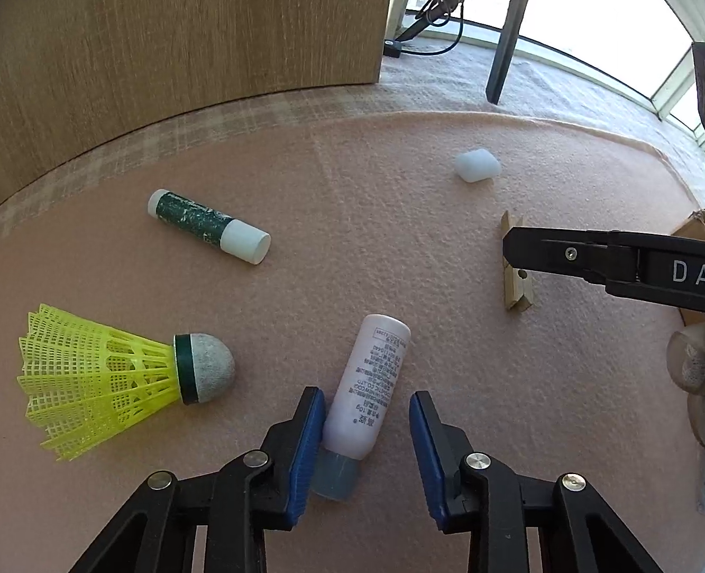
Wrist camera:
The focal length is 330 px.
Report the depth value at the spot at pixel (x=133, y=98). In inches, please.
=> 6.4 in
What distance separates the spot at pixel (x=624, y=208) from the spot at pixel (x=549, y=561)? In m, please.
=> 0.310 m
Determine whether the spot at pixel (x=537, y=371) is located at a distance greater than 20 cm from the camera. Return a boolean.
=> False
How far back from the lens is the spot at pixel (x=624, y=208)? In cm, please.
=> 22.2 cm
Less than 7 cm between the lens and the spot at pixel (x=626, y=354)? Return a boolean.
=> False
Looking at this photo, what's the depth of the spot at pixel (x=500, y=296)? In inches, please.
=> 6.2 in
